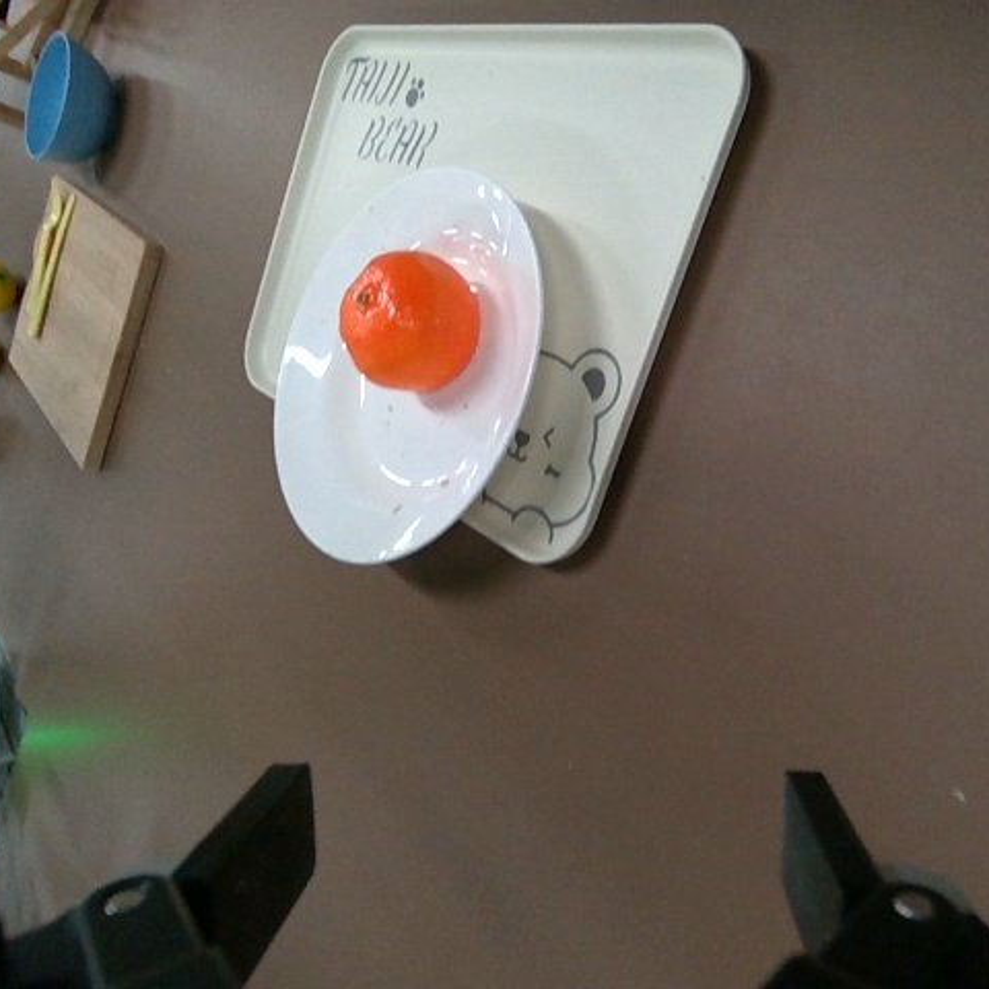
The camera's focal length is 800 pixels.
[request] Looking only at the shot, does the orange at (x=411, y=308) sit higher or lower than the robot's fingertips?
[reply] In the shot, the orange at (x=411, y=308) appears higher than the robot's fingertips.
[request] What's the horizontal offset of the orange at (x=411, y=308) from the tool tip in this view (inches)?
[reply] Approximately 3.5 in to the left.
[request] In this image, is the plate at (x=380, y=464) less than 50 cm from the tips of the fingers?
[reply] Yes.
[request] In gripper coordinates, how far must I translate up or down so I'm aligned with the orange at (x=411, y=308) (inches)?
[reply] It's 5.1 in up in the gripper's frame.
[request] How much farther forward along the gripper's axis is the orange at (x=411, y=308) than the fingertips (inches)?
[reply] Approx. 10.5 in.
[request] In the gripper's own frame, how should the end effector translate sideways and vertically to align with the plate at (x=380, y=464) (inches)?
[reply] It's 4.9 in to the left and 1.7 in up.
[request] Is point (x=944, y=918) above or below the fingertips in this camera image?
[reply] In the camera image, point (x=944, y=918) is below the fingertips.
